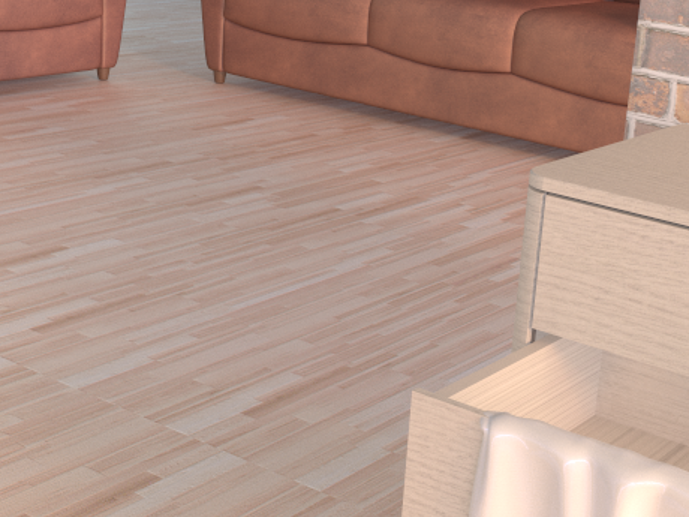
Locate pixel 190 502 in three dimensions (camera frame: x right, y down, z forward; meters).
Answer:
(-0.21, 0.34, 1.91)

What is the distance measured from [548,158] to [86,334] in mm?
1992

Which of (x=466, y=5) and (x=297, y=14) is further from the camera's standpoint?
(x=297, y=14)

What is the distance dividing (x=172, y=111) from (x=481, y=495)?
335 centimetres

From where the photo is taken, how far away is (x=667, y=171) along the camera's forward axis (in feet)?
4.49

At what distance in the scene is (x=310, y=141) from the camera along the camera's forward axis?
4.09m

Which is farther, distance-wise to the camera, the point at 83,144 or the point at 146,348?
the point at 83,144

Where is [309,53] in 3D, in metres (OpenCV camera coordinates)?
(-0.12, -0.70, 4.54)

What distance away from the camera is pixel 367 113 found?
455 centimetres

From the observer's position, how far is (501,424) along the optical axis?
1.14m

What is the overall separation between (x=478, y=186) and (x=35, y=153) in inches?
48.0

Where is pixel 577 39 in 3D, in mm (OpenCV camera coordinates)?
(689, -648, 3870)

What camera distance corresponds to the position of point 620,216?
1.27 meters

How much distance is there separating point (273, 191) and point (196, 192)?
20 centimetres

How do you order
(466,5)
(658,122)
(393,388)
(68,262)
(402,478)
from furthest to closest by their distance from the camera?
(466,5) → (68,262) → (393,388) → (402,478) → (658,122)

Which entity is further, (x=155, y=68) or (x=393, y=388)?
(x=155, y=68)

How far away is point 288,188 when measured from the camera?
11.7ft

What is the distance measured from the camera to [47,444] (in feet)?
6.78

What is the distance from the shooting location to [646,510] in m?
1.06

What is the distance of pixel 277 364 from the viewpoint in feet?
7.88

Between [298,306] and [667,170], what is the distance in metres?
1.40

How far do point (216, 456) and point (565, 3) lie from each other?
264 cm

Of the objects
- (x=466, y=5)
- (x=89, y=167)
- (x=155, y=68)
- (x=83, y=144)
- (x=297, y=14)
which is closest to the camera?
(x=89, y=167)
